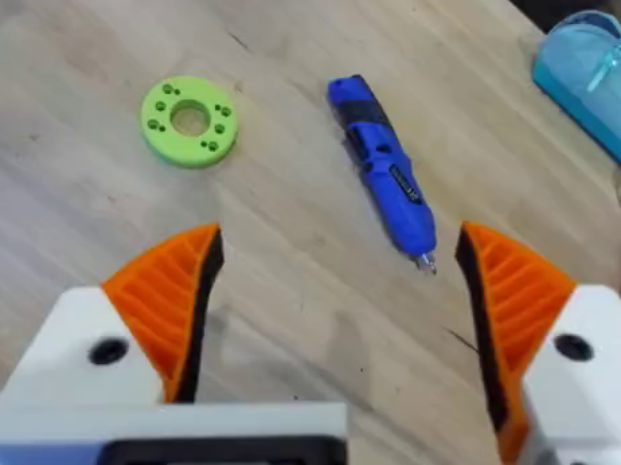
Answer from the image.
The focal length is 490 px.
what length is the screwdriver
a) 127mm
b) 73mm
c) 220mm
c
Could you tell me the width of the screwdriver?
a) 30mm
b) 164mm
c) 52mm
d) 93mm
c
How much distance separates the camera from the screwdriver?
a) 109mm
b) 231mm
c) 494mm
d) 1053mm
c
